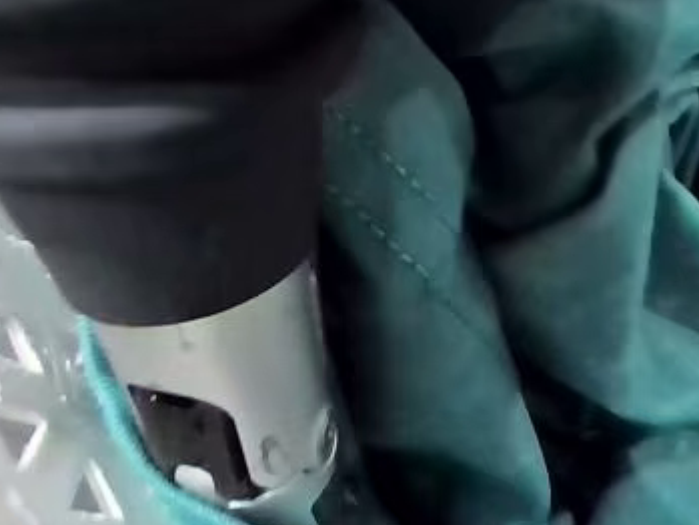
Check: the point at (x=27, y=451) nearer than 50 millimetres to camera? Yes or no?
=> no
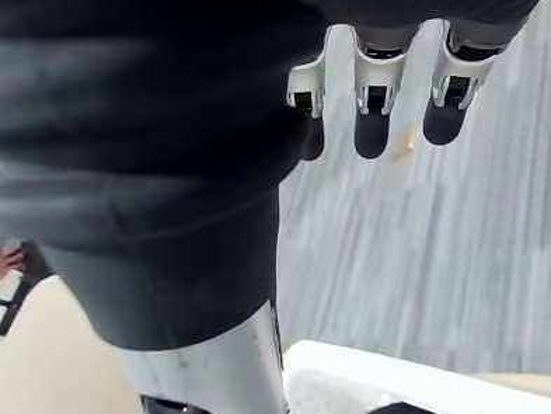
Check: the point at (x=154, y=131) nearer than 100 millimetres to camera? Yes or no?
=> yes
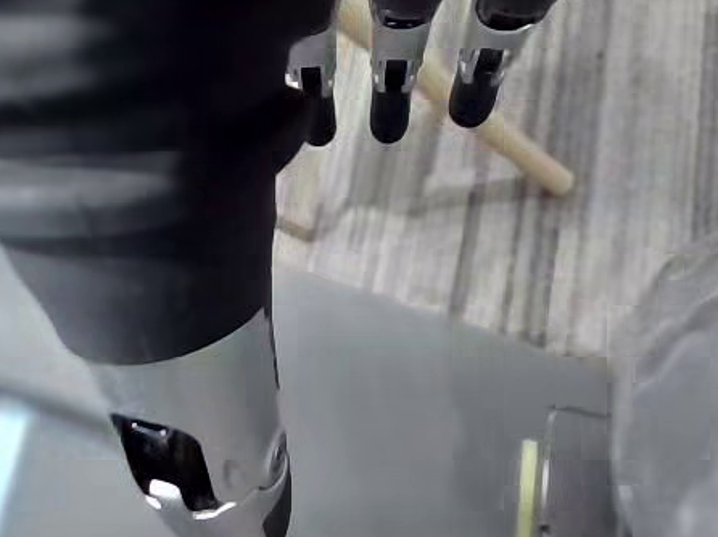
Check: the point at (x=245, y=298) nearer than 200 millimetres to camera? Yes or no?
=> yes
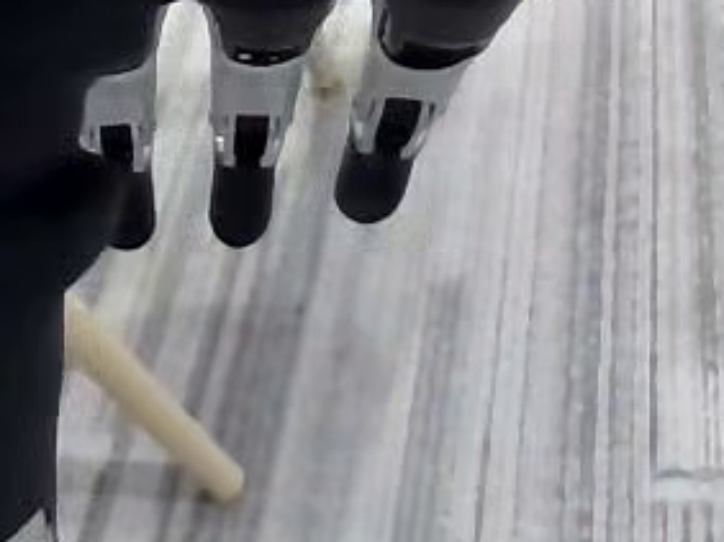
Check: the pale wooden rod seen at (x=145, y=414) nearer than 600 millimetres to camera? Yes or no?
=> yes
